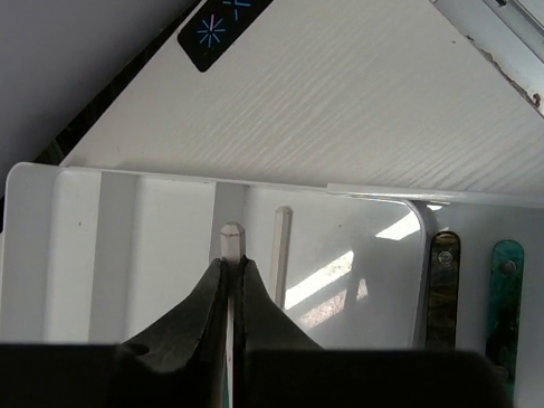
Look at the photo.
(1) distance from the thin chopstick near <230, 242> to the spot at pixel <335, 282>?
A. 5.4 centimeters B. 10.3 centimeters
Solution: B
(2) Guess how far the thin chopstick near <230, 242> is from the lens.
A. 13.6 centimeters B. 8.0 centimeters
Solution: A
(3) What is the direct line distance between the spot at pixel <403, 238> and the white tray near <30, 238>?
A. 24.5 centimeters B. 52.6 centimeters C. 112.8 centimeters
Solution: A
(4) how far away is the white tray near <30, 238> from the camera in this shot
A. 6.0 centimeters B. 29.5 centimeters C. 17.4 centimeters D. 10.2 centimeters
Solution: B
